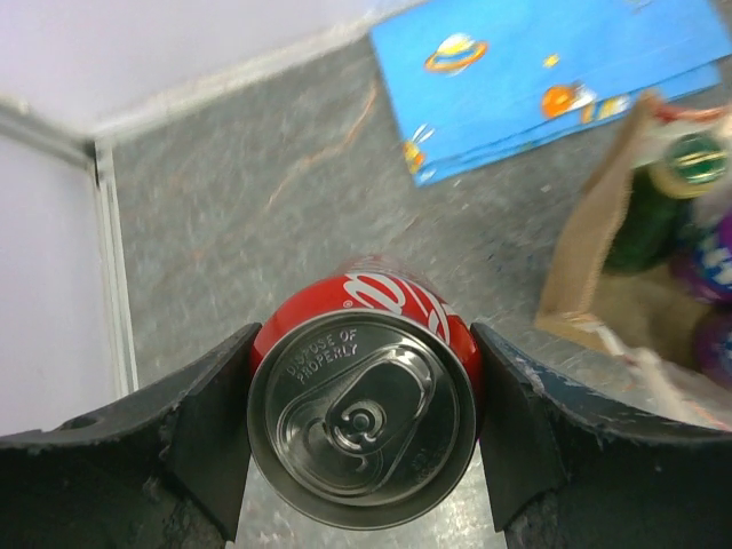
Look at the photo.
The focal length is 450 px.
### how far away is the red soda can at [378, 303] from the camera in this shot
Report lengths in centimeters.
approx. 10.8 cm

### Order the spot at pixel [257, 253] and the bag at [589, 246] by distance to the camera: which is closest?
the bag at [589, 246]

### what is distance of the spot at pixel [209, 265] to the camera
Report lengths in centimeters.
approx. 48.9 cm

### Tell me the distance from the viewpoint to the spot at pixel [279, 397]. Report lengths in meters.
approx. 0.107 m

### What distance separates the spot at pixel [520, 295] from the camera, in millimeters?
approx. 391 mm

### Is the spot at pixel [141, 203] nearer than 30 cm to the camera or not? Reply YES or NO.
NO

